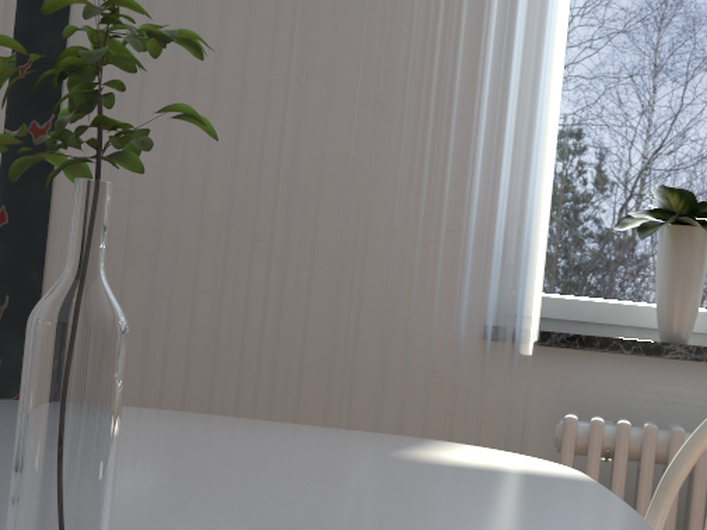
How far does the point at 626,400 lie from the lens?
8.04 feet

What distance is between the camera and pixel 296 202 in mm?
2525

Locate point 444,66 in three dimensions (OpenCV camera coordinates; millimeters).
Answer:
(182, -394, 2487)

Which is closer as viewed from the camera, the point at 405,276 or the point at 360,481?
the point at 360,481

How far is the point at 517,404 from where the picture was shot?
2412 millimetres

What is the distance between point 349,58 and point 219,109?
28cm

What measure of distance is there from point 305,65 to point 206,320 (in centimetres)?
55

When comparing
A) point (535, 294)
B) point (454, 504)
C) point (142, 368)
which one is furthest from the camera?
point (142, 368)

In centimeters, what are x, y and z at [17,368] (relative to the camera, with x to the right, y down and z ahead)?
(-72, 22, 272)

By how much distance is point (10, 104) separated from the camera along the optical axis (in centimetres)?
277

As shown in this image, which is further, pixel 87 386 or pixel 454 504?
pixel 454 504

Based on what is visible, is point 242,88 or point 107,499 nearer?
point 107,499

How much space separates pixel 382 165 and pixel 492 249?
275 mm

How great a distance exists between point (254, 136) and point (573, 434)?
893 millimetres

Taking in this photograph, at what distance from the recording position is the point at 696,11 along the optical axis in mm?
2732

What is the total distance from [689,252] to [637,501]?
530mm

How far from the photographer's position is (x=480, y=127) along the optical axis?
2.49m

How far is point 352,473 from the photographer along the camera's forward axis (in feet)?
3.59

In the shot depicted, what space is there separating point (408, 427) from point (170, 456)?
1.39 m

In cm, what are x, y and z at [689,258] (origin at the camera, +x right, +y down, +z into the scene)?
(67, -2, 244)

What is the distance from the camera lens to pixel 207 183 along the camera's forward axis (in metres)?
2.56

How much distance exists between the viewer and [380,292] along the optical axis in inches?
98.4

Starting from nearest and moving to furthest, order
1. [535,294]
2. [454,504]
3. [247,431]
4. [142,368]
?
[454,504] → [247,431] → [535,294] → [142,368]
